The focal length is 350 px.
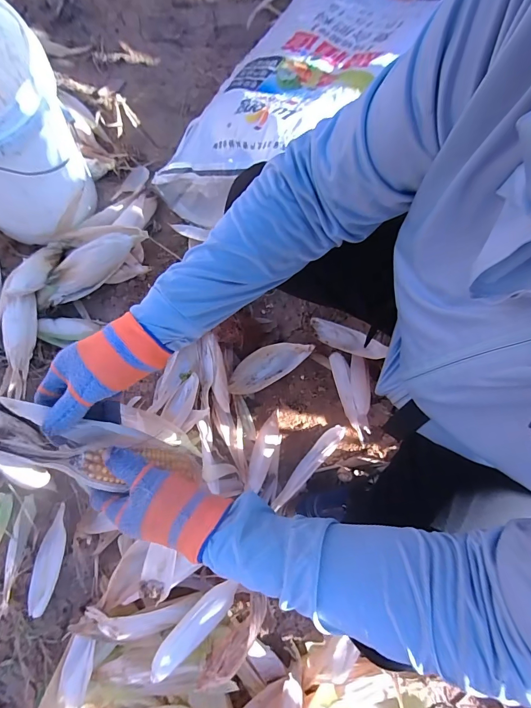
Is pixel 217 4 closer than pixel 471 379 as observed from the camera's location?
No

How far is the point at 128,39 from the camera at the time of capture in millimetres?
1052

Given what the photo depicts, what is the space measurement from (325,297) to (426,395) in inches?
10.85

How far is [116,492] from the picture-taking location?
32.9cm

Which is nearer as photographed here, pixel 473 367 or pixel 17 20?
pixel 473 367

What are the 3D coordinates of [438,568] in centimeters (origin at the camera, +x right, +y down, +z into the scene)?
(13.6, 16.8, 26.5)

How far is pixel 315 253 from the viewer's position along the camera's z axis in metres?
0.358

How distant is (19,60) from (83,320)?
0.477 metres

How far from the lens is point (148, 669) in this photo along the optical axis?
22.80 inches

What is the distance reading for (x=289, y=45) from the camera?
809 mm

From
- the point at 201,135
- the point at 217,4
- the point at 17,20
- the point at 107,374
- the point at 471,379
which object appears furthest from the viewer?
the point at 217,4

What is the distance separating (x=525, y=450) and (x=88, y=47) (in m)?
1.448

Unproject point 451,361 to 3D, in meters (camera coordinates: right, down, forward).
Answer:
(0.146, 0.007, 0.272)

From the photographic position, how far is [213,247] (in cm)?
31.9

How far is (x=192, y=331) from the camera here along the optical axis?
0.332 meters

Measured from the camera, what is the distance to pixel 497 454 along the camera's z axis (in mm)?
260

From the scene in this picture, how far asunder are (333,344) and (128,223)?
0.540 meters

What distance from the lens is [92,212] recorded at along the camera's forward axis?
0.853 m

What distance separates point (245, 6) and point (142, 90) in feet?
1.582

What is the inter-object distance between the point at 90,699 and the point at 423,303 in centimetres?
86.7

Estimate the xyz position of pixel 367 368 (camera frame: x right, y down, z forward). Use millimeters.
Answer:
(225, 33, 759)

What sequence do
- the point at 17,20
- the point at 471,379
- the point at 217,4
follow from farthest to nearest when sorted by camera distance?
the point at 217,4
the point at 17,20
the point at 471,379

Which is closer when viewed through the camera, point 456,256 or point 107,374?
point 456,256
